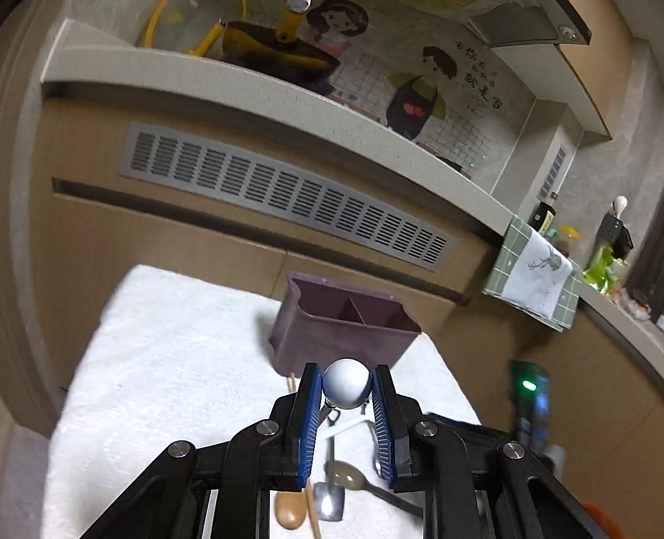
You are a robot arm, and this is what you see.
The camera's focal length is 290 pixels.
1. What is the range offset of the surface at (x=585, y=280) behind the surface at (x=325, y=135)?
289 millimetres.
2. What is the range offset of the surface at (x=463, y=84) behind the surface at (x=158, y=215)?
504 millimetres.
3. What is the range offset of the surface at (x=547, y=200) behind the surface at (x=161, y=293)?
610 millimetres.
4. Determine the distance from the surface at (x=405, y=447) to the surface at (x=161, y=293).
412 millimetres.
5. How far does the surface at (x=405, y=447) lie from the point of view of this shot?
65 millimetres.
6. Distance from the surface at (x=463, y=84) to the surface at (x=585, y=280)?
843 millimetres.
7. Straight-line distance, the surface at (x=547, y=200) to the surface at (x=158, y=215)?
1353 millimetres.
